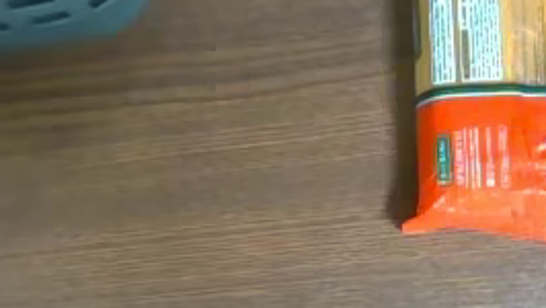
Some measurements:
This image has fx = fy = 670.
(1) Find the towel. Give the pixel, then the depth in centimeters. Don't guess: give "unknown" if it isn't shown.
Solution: unknown
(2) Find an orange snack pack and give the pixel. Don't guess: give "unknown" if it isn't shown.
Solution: <508, 19>
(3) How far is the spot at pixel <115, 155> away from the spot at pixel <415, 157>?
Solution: 15.9 cm
